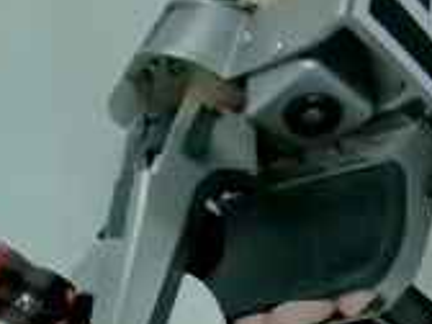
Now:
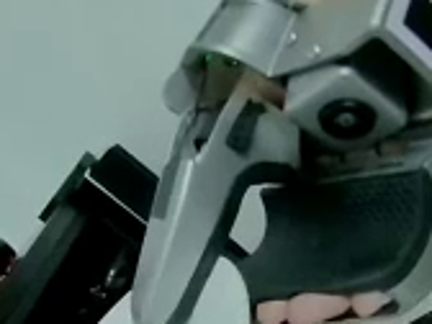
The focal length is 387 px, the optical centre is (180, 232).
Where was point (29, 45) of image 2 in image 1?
[34, 46]
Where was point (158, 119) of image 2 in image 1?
hidden
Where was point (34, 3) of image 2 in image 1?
out of view
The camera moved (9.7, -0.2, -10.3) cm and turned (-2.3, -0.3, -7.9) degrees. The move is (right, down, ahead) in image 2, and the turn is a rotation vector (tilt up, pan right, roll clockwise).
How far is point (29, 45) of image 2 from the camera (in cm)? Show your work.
Same point in image 1: (34, 46)
Lens distortion: too large to triangulate
Depth ≈ 67.5 cm
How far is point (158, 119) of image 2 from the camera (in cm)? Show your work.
Same point in image 1: hidden, so can't triangulate
Depth ≈ 73.9 cm
